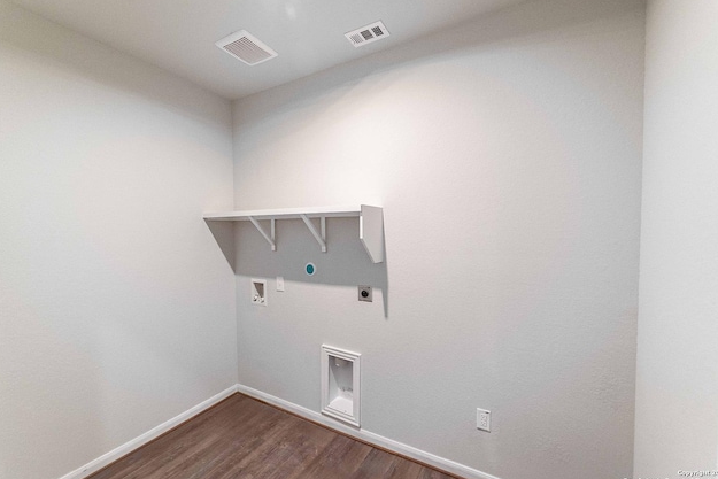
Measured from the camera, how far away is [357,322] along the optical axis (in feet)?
6.31

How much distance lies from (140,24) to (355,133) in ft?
4.45

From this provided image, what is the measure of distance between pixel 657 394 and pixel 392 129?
174 cm

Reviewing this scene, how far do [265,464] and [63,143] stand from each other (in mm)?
2247

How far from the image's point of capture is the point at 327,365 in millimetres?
2053

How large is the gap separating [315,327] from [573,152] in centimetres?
193

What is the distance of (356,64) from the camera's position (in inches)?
74.3

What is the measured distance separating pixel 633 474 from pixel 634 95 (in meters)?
1.69

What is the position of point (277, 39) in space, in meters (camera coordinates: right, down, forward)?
(-0.50, -1.23, 1.69)

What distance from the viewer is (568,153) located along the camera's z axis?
1323 mm

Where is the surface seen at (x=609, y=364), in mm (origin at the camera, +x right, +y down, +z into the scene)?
(1163, 582, 1259)

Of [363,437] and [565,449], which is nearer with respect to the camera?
[565,449]

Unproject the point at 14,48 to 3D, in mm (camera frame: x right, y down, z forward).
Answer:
(-1756, -971, 1420)

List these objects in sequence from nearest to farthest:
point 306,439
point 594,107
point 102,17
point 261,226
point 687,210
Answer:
point 687,210 < point 594,107 < point 102,17 < point 306,439 < point 261,226

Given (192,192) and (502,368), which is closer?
(502,368)

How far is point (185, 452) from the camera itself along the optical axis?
6.01 feet

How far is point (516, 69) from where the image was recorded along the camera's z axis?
1426mm

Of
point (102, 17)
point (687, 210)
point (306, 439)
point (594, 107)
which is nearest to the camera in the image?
point (687, 210)

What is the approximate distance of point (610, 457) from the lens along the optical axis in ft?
4.15

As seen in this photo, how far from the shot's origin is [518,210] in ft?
4.70

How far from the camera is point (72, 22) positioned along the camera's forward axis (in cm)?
156

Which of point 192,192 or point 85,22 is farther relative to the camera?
point 192,192

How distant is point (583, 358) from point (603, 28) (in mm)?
1541
